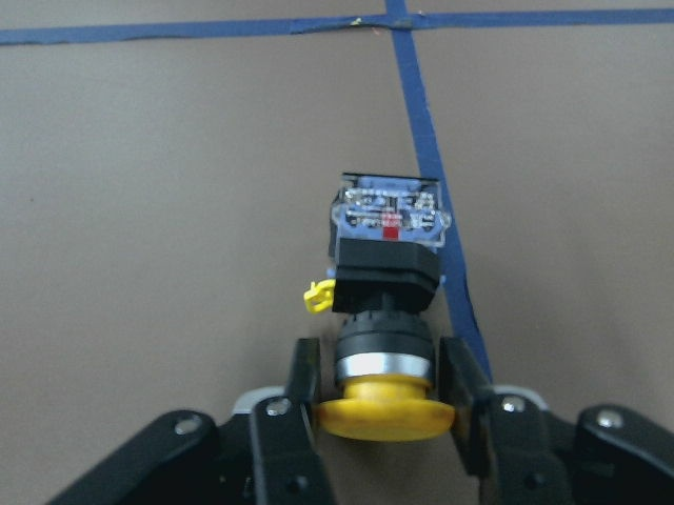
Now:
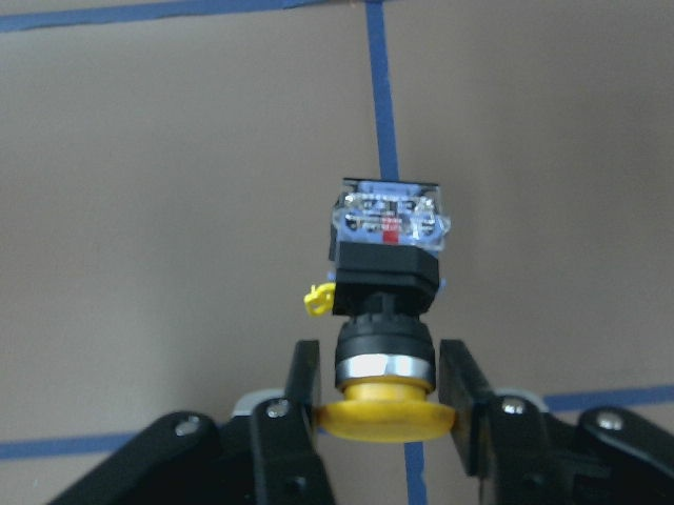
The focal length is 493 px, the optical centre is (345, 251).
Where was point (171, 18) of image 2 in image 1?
[149, 50]
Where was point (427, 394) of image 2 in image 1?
moved
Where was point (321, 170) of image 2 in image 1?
hidden
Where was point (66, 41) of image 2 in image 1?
[6, 71]
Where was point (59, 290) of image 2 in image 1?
out of view
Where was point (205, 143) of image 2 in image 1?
[183, 187]
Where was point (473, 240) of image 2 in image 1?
[574, 311]
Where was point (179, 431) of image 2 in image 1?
on the gripper
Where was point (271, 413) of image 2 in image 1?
on the gripper
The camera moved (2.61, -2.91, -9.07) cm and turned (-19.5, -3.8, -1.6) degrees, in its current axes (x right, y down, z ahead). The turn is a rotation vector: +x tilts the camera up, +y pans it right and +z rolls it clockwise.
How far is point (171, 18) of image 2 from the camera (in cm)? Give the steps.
Same point in image 1: (149, 50)
Lens distortion: small
With the camera's turn undone = (149, 50) rotated by (19.5, 3.8, 1.6) degrees = (154, -185)
Parallax in y = -185 - 18 = -203 px
Pixels from centre = -185 - 251 = -436 px
Depth = (focal length × move down - pixels from centre × move ahead) / parallax = (493 × (-2.91) - (-436) × (-9.07)) / (-203) = (-1434.63 - 3954.52) / (-203) = -5389.15 / (-203) = 26.5 cm
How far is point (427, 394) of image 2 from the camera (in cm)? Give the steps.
Same point in image 1: it moved, so can't triangulate
Depth ≈ 13.4 cm
